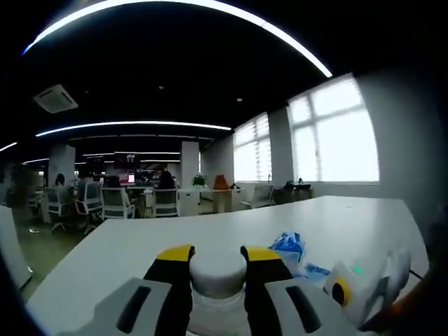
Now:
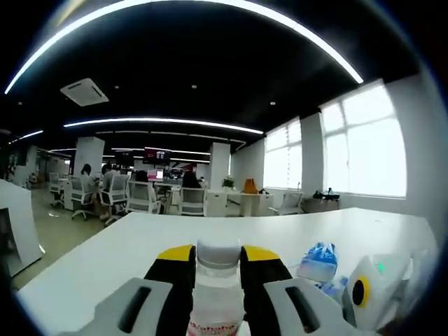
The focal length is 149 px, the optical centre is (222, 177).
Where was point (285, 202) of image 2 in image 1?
[256, 195]
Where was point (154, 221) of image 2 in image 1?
[132, 226]
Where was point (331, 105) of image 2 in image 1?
[299, 99]
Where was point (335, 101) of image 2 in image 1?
[303, 94]
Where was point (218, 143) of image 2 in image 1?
[187, 142]
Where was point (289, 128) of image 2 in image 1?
[257, 123]
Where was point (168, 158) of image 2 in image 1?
[138, 161]
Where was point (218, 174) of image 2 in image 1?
[189, 173]
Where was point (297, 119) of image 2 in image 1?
[265, 114]
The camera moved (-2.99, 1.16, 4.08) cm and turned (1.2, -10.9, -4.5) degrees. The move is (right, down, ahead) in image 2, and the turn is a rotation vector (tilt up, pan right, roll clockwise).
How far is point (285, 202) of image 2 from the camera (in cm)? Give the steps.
In image 1: (256, 195)
Lens distortion: too large to triangulate
Depth ≈ 249.2 cm
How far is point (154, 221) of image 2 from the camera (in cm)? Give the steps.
In image 1: (132, 226)
Lens distortion: too large to triangulate
Depth ≈ 67.6 cm
